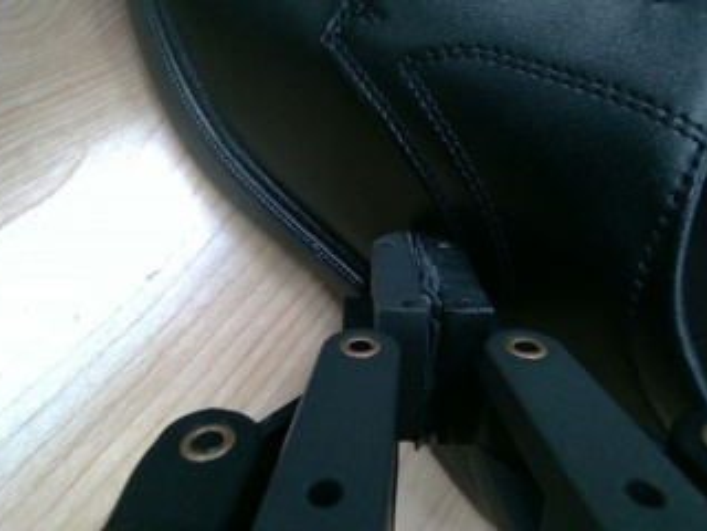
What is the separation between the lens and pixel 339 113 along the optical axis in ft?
0.322

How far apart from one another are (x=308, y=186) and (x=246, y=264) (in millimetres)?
32

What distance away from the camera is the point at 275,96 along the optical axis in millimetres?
109

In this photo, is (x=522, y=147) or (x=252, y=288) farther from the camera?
(x=252, y=288)

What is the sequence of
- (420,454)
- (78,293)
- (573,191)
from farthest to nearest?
(420,454) → (78,293) → (573,191)

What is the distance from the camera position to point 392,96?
3.59 inches

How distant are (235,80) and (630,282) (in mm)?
93

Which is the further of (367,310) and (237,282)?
(237,282)

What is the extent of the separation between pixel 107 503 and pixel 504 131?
0.116m

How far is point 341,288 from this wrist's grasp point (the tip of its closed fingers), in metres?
0.032

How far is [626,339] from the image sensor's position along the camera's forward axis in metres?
0.085

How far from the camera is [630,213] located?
0.078m

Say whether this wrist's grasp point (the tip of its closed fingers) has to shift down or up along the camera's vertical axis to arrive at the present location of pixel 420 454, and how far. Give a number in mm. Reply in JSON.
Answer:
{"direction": "down", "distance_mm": 54}

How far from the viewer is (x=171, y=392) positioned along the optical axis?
4.72 inches

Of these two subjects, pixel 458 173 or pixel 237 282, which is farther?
pixel 237 282

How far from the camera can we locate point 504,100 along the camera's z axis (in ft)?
0.274

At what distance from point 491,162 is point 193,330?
0.085m

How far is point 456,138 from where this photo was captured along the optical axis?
0.089 metres

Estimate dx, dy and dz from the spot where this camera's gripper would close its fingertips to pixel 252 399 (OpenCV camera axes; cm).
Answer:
(-3.9, 3.3, 1.6)

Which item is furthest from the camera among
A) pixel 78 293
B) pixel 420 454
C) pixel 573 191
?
pixel 420 454

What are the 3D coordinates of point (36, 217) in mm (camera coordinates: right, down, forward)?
(-78, -12, 119)

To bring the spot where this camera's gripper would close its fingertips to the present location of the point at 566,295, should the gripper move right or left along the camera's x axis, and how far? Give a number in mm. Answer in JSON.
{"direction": "right", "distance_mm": 27}

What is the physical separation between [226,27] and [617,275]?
0.108 meters

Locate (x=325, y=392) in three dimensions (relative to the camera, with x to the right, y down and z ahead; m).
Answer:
(-0.004, 0.017, 0.065)

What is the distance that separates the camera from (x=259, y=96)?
112mm

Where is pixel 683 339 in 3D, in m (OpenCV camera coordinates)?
(0.057, 0.013, 0.080)

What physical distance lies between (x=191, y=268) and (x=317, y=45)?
68mm
